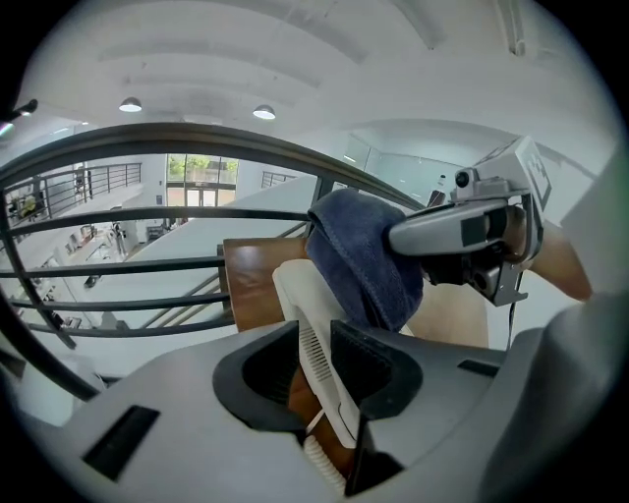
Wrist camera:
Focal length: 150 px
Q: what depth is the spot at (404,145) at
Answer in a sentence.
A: The camera is 136.0 inches from the spot at (404,145).
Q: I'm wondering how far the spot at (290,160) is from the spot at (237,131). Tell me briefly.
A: 6.4 inches or so.
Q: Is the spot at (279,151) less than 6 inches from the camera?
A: No
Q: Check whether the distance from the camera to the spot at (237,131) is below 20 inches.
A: Yes
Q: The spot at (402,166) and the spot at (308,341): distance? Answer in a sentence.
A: My estimate is 211.3 inches.
